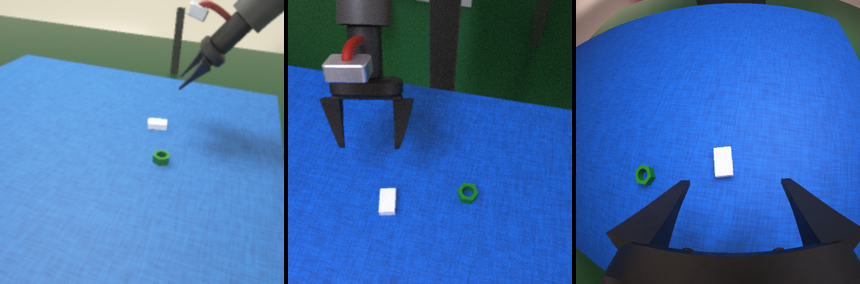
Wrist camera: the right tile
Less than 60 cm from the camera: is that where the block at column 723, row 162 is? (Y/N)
Y
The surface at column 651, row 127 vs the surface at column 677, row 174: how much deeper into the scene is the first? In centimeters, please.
4.1 cm
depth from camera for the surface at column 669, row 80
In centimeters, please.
34.0 cm
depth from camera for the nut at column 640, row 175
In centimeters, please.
26.4 cm
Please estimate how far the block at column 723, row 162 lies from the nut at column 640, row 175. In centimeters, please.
15.3 cm
